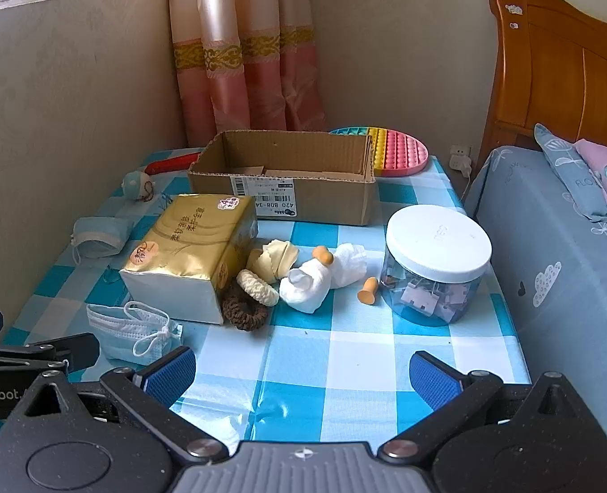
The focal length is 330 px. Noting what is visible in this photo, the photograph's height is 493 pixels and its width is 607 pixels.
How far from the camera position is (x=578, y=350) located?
0.47 metres

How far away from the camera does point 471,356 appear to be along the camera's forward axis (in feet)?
0.84

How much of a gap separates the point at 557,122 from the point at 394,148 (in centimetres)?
82.9

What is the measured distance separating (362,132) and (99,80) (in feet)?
1.65

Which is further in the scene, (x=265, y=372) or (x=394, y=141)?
(x=394, y=141)

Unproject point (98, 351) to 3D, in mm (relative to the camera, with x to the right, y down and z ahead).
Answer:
(-115, 56, 154)

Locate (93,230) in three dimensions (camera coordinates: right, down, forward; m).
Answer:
(-0.267, -0.025, 0.364)

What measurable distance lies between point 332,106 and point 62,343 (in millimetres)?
1221

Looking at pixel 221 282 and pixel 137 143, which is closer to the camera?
pixel 221 282

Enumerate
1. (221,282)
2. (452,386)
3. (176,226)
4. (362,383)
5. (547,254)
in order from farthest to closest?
(547,254) → (176,226) → (221,282) → (362,383) → (452,386)

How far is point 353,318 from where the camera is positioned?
297 millimetres

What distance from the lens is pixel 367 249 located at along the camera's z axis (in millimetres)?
373

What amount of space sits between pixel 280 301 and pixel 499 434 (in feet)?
0.89

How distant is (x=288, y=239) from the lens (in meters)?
0.39

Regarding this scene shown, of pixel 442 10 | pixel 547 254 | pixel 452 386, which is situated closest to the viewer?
pixel 452 386

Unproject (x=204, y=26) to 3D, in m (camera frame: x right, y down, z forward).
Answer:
(-0.189, -0.434, 0.525)

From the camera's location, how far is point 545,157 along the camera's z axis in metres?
0.90

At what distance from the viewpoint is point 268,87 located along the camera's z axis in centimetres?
69.5

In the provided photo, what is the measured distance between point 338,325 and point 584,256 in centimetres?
61.6

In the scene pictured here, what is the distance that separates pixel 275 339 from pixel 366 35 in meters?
1.12

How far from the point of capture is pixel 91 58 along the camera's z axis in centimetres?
38.9

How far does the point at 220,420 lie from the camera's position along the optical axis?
0.726 ft

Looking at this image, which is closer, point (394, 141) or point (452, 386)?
point (452, 386)
